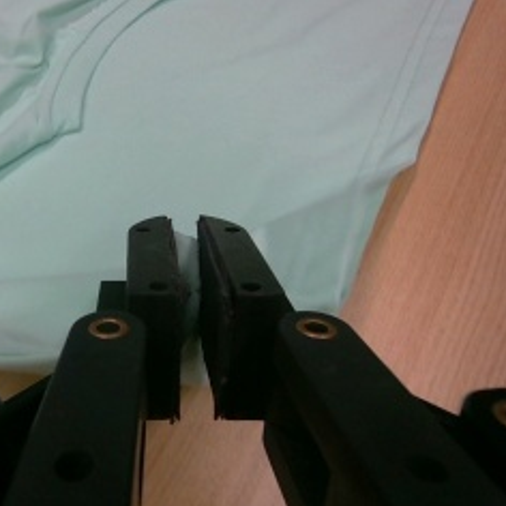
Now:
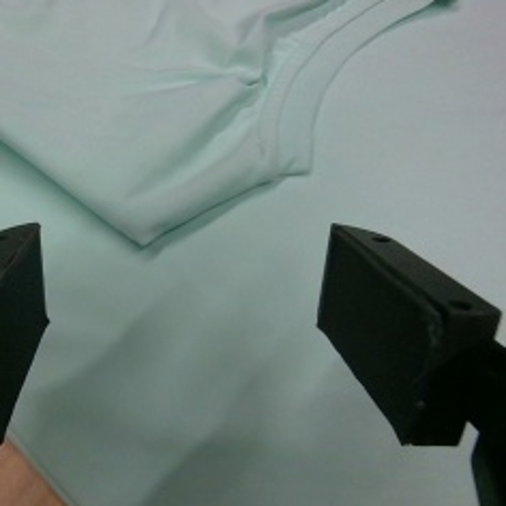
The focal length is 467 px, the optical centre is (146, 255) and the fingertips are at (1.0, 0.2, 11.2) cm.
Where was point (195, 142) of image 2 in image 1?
out of view
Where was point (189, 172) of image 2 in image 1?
out of view
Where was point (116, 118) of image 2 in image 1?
out of view
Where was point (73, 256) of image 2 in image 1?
out of view
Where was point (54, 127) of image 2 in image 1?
out of view
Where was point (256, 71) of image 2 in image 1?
[37, 58]
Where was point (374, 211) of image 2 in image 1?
[133, 151]
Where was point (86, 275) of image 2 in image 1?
out of view
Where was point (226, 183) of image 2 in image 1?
[7, 148]
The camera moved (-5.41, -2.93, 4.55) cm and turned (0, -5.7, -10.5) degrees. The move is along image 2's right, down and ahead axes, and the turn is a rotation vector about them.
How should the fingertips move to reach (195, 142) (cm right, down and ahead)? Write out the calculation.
Same point in image 1: out of view, so can't triangulate
Estimated depth ≈ 16.3 cm
Right of the camera = (x - centre x) · depth / focal length = (195 - 146) · 16.3 / 467 = 1.7 cm
Down from the camera = (y - centre y) · depth / focal length = (142 - 255) · 16.3 / 467 = -3.9 cm
From the fingertips = (right, down, depth) - fingertips = (1.7, -3.9, 16.3) - (1.0, 0.2, 11.2) = (0.7, -4.1, 5.1) cm
Would closing now pinch that exact spot? no
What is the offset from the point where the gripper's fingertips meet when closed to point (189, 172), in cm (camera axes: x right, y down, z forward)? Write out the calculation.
Same point in image 1: out of view, so can't triangulate
Estimated depth ≈ 15.7 cm
Right of the camera = (x - centre x) · depth / focal length = (189 - 146) · 15.7 / 467 = 1.4 cm
Down from the camera = (y - centre y) · depth / focal length = (172 - 255) · 15.7 / 467 = -2.8 cm
From the fingertips = (right, down, depth) - fingertips = (1.4, -2.8, 15.7) - (1.0, 0.2, 11.2) = (0.4, -3.0, 4.5) cm
Would closing now pinch that exact spot? no
